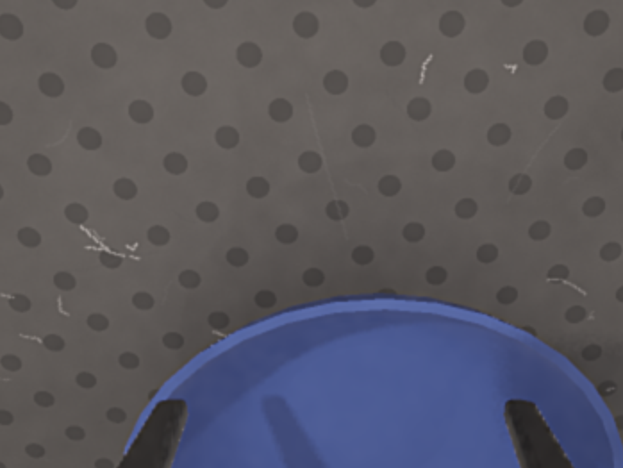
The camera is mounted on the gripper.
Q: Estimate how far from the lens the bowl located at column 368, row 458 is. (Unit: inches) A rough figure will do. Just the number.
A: 9
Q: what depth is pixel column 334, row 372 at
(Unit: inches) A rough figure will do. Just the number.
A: 8
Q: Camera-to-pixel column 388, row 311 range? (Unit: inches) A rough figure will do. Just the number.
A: 7
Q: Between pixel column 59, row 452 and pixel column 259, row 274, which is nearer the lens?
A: pixel column 259, row 274
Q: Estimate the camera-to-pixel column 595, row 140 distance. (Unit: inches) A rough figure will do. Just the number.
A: 6
